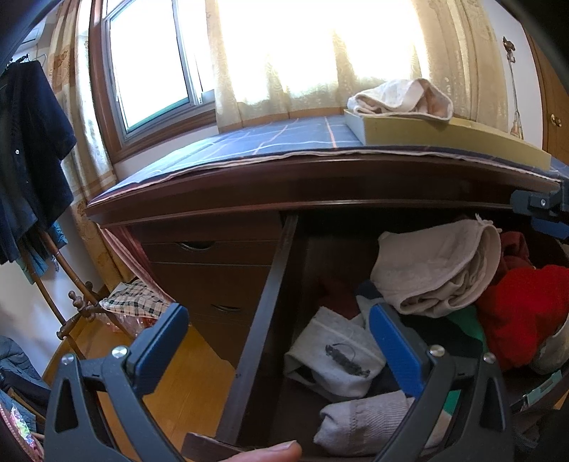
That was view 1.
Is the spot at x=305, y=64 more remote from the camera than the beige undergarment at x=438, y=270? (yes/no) Yes
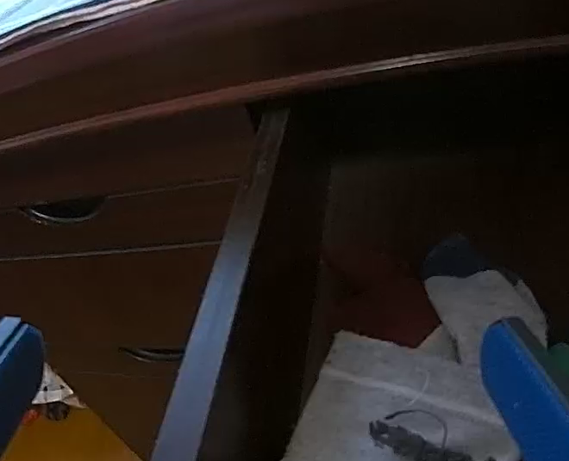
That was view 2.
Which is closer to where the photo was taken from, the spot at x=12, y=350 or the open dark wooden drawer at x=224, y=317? The spot at x=12, y=350
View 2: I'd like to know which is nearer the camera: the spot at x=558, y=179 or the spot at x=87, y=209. The spot at x=558, y=179
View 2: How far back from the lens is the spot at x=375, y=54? About 8.1 in
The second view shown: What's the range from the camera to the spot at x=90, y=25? About 8.0 in
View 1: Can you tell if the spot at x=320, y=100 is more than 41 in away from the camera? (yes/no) No
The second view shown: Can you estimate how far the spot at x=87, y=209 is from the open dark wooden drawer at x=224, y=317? About 8.9 in
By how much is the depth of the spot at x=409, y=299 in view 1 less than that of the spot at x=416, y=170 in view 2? 6.4 in
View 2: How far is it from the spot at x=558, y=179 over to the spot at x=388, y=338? About 6.5 in
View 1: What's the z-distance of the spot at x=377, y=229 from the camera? About 13.0 in
